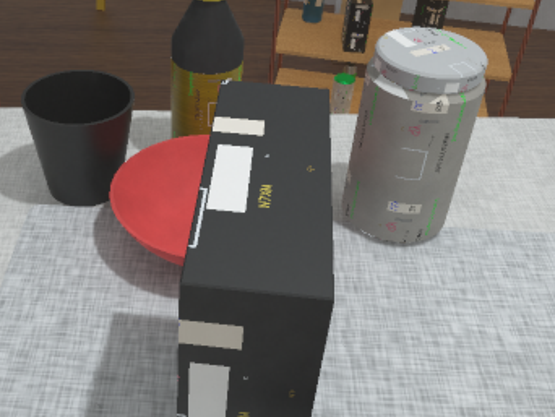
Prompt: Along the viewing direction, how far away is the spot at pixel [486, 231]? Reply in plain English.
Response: Its depth is about 65.3 centimetres.

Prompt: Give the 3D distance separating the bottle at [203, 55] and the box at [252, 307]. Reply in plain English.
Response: I'd say 35.8 centimetres.

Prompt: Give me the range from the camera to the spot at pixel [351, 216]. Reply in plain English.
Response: The depth is 63.3 centimetres.

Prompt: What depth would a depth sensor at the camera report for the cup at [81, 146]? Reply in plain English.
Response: Roughly 58.0 centimetres from the viewpoint.

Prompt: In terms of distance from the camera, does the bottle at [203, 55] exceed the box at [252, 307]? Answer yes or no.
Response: yes

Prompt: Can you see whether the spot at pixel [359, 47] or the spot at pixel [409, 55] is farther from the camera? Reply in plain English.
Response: The more distant is the spot at pixel [359, 47].

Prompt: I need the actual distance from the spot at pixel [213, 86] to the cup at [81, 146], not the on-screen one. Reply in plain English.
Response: About 12.1 centimetres, straight-line.

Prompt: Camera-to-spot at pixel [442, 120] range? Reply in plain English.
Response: Close to 55.3 centimetres.

